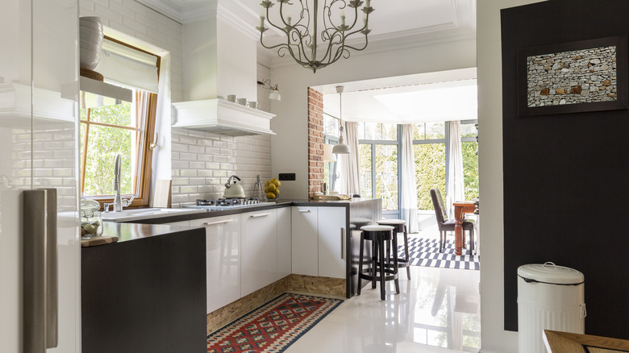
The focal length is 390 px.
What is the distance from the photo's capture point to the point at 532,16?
2361 mm

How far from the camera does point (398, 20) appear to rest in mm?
3895

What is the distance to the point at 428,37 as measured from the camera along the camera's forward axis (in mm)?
4145

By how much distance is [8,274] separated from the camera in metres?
0.69

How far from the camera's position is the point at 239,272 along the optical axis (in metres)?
3.19

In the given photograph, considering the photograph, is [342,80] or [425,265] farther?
[425,265]

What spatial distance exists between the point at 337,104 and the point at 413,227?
359 centimetres

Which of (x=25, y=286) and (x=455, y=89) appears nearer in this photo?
(x=25, y=286)

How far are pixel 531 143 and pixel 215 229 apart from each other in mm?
2239

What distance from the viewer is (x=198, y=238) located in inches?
66.4

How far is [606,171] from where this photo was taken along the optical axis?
7.20 feet

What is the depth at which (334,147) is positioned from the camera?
18.0 ft

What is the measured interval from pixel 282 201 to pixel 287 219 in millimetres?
451

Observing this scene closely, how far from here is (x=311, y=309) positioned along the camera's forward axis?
3578 millimetres

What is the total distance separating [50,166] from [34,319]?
295 mm

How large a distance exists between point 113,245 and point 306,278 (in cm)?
298

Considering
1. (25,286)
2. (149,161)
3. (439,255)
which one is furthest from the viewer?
(439,255)

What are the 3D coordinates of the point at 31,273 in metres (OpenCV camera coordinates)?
(-0.53, 0.18, 0.72)

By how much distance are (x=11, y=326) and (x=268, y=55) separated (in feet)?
14.5

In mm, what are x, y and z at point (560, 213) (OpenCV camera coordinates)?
(1464, 219, 2299)

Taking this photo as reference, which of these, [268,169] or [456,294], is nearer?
[456,294]

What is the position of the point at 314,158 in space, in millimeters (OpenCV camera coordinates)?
(-5, -227, 4828)

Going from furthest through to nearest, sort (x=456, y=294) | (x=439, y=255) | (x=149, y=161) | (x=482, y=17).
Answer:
(x=439, y=255), (x=456, y=294), (x=149, y=161), (x=482, y=17)
